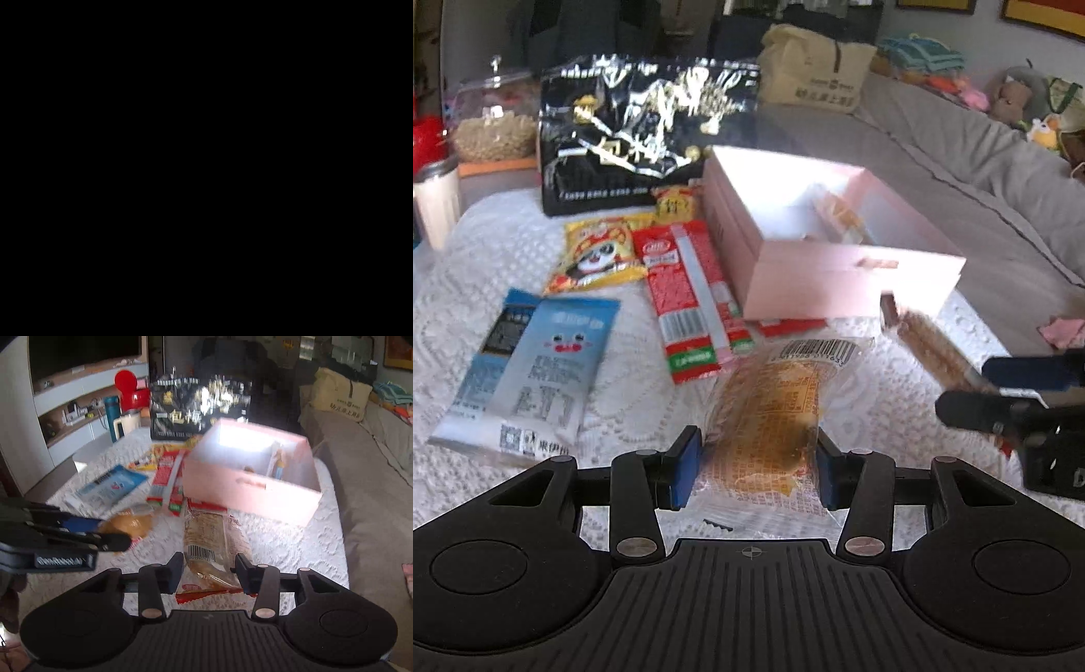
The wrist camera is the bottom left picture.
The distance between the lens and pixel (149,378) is 89.6 inches.
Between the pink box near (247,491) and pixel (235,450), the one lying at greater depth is pixel (235,450).
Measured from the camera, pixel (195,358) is 58.7 inches away.
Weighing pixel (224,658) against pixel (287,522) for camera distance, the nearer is pixel (224,658).
